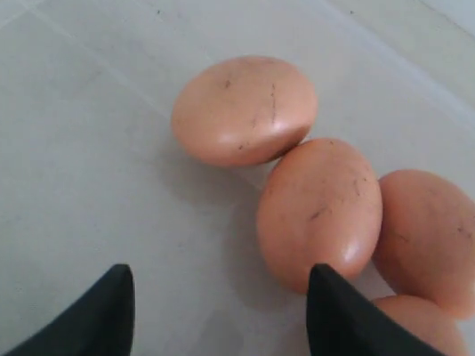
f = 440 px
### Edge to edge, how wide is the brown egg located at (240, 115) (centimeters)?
5.3

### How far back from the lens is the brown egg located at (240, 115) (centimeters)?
15.4

